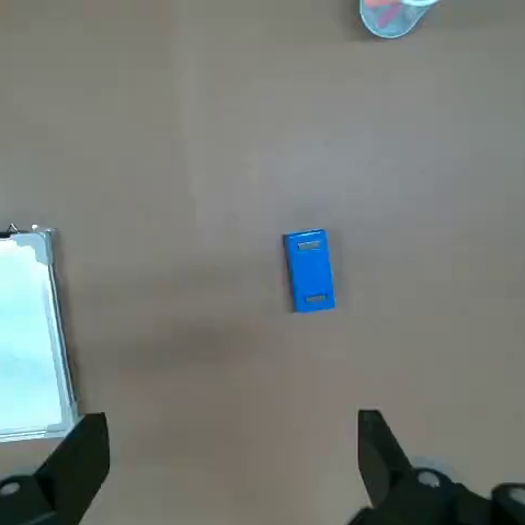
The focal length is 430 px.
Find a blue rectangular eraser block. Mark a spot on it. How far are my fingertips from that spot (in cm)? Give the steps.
Where the fingertips would meet: at (236, 413), depth ≈ 15.6 cm
Blue rectangular eraser block: at (306, 247), depth ≈ 56.2 cm
Ahead = object depth - fingertip depth = 56.2 - 15.6 = 40.6 cm
Right of the fingertips ≈ 7.0 cm
Down from the fingertips ≈ -7.8 cm
Total distance = sqrt(ahead^2 + right^2 + down^2) = sqrt(40.6^2 + 7.0^2 + (-7.8)^2) = 41.9 cm
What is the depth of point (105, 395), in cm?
61.4
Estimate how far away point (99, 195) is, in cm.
58.2
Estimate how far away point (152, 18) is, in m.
0.557
